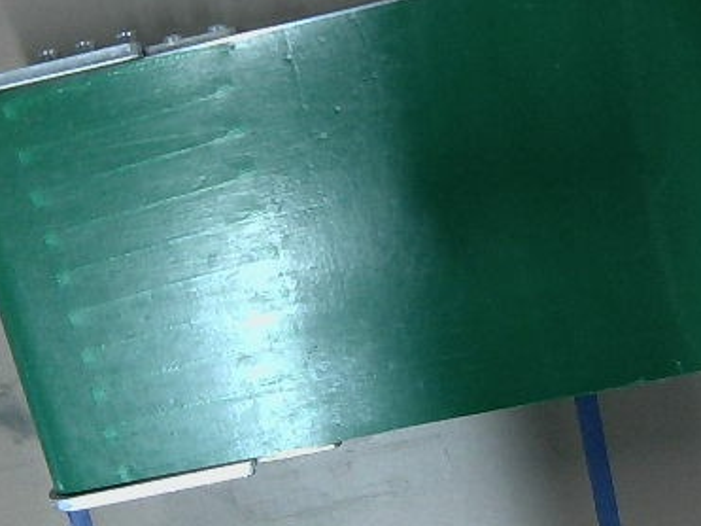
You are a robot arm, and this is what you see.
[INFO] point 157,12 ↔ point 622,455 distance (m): 0.28
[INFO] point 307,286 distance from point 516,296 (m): 0.08
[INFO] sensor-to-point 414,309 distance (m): 0.31
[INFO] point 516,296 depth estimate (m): 0.31
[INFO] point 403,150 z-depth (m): 0.30
